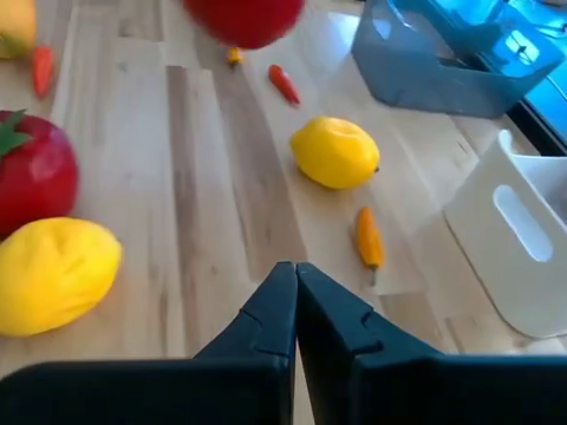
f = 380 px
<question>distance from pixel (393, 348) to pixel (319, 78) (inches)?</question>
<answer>It comes to 15.6 inches.</answer>
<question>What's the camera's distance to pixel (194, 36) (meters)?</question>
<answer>0.405 meters or so.</answer>
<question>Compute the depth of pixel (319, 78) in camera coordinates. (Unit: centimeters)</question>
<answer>Pixel (319, 78) sits about 41.9 centimeters away.</answer>
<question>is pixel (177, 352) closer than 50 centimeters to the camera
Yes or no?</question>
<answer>Yes.</answer>
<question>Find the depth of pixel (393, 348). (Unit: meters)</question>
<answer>It's 0.061 meters away.</answer>
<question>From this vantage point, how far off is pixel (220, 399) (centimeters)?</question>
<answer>3.4 centimeters from the camera.</answer>
